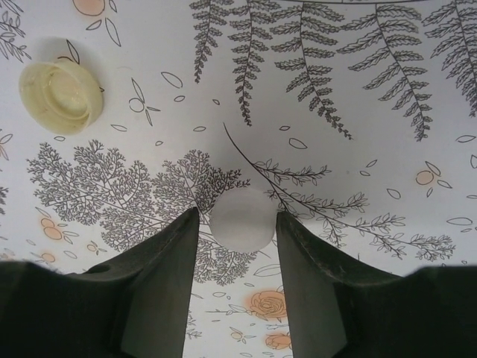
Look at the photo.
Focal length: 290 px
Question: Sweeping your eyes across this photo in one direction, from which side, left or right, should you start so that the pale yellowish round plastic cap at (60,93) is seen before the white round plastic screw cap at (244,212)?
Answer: left

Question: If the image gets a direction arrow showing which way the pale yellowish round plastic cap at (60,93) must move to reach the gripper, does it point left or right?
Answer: right

